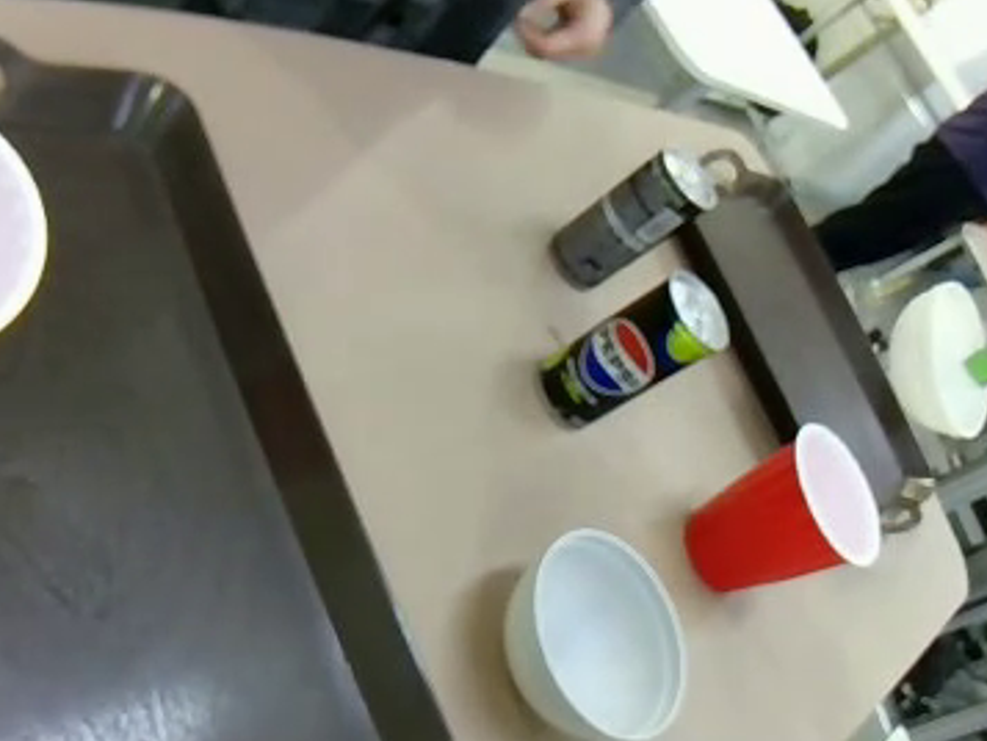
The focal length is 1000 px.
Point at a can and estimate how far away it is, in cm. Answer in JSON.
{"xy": [667, 189], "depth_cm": 68.6}
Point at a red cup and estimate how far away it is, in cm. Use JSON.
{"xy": [803, 515], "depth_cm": 63.4}
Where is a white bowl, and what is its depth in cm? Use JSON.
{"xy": [595, 640], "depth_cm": 59.5}
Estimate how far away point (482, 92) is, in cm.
79.8
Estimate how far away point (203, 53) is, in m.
0.55
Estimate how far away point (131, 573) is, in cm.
39.1
